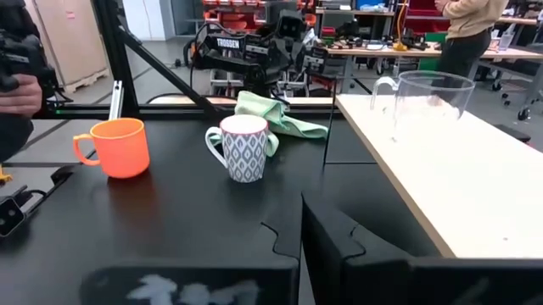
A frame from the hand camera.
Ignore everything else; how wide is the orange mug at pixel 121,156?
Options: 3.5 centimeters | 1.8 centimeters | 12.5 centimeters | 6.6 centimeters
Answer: 12.5 centimeters
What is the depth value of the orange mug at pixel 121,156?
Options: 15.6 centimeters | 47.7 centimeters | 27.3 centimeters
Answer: 47.7 centimeters
